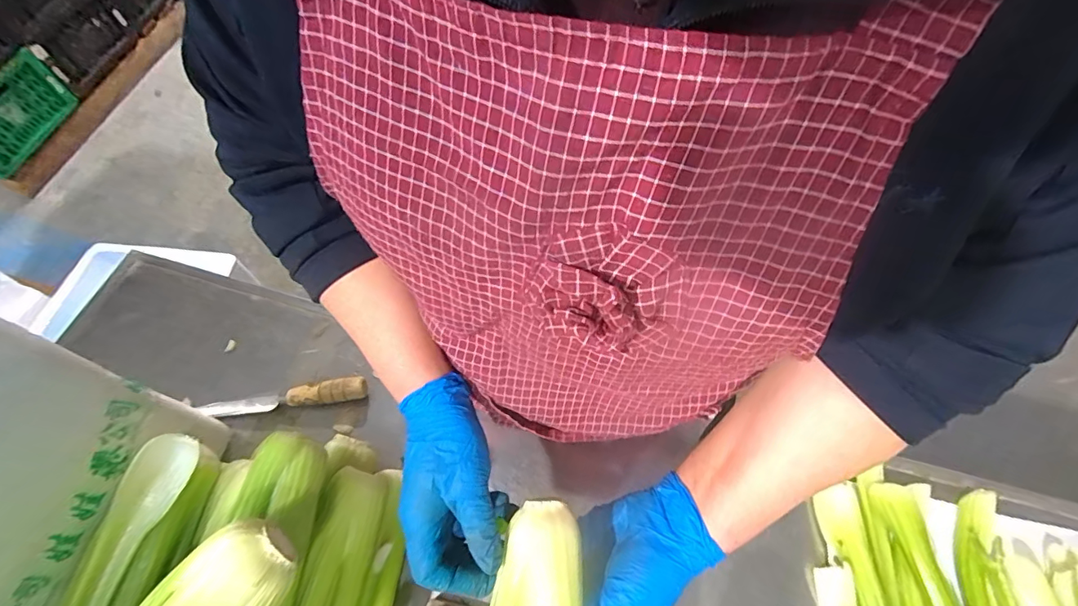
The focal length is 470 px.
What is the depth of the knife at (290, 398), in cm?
54.1
